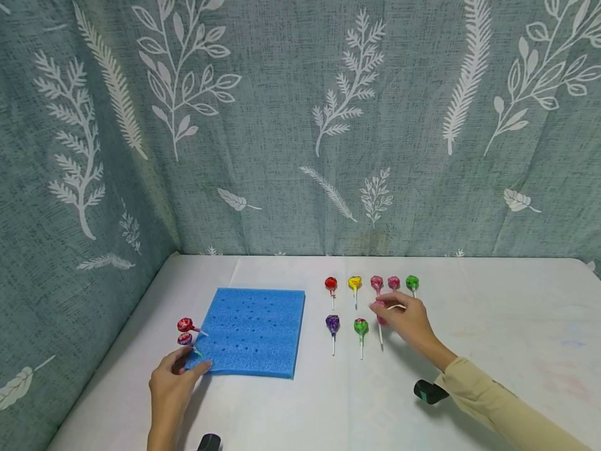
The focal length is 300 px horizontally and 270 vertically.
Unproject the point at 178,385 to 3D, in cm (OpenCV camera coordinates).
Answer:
(-18.2, 26.7, 46.7)

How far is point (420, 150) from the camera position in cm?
58.8

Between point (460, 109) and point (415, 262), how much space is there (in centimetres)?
36.2

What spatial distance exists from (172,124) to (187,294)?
39.6cm

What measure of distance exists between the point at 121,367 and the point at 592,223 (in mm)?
987

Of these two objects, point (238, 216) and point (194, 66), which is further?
point (238, 216)

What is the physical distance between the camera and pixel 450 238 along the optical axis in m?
0.689

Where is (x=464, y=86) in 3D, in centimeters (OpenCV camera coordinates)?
(28.2, -26.5, 50.8)

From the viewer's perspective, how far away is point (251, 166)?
643mm

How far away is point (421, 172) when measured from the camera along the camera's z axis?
0.609 metres

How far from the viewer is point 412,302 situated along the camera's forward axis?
1.645 feet

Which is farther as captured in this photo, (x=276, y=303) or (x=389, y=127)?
(x=276, y=303)

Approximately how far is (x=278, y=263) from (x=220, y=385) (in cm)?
29.9

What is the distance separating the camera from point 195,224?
0.734 metres

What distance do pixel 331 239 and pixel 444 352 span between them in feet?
1.168

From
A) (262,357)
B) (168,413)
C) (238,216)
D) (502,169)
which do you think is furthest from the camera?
(238,216)

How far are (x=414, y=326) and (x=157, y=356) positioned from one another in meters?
0.456

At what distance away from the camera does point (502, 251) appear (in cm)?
68.9

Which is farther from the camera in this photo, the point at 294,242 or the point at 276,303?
the point at 294,242

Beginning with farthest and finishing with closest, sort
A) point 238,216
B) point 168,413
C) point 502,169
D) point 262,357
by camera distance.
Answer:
point 238,216, point 502,169, point 262,357, point 168,413

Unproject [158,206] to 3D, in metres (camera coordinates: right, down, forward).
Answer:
(-0.327, -0.048, 0.717)

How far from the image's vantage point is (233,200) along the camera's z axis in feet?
2.246

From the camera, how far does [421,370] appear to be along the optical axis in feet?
1.637
